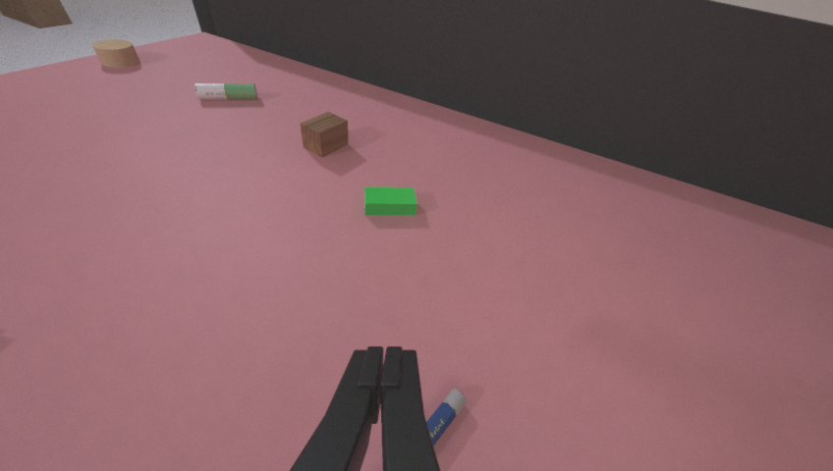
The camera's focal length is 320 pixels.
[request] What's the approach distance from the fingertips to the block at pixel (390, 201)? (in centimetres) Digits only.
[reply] 18.2
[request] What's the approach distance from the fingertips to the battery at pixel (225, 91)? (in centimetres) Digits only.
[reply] 31.7
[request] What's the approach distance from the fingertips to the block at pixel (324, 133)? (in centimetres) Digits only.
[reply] 24.0
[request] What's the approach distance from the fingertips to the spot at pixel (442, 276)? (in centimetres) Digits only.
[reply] 13.6
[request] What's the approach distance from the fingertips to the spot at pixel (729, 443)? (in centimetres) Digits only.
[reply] 5.9
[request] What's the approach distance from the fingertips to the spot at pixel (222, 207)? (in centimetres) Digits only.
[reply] 16.9
